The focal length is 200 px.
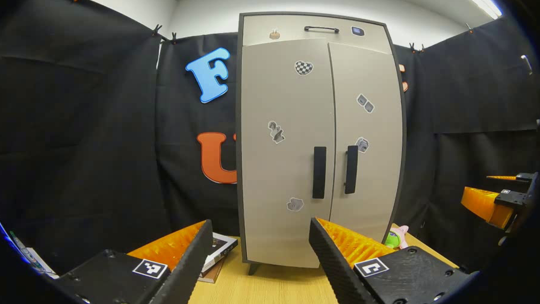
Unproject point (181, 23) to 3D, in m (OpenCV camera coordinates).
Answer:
(-0.736, -1.190, 1.126)

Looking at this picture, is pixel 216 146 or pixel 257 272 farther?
pixel 216 146

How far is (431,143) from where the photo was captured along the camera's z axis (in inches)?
37.25

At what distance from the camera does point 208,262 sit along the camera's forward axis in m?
0.572

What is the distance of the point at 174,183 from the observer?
99.3 centimetres

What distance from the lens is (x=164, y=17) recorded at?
104.7cm

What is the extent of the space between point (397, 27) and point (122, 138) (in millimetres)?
2254

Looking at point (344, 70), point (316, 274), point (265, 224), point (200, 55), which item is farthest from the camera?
point (200, 55)

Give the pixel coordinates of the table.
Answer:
[266,299]

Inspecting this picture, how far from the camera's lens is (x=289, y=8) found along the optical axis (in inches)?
45.68

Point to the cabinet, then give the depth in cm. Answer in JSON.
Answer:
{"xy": [315, 148], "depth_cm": 40.3}

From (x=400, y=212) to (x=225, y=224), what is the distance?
1.106 m

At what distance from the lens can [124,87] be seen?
677 millimetres

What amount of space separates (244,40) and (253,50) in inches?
3.17

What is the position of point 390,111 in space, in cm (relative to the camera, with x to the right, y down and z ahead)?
(31.6, -11.5, 42.1)

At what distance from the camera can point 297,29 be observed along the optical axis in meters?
0.464

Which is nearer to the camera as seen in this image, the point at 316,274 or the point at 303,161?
the point at 303,161

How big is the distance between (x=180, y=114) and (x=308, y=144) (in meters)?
0.808

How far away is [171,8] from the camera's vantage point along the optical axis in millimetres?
1092
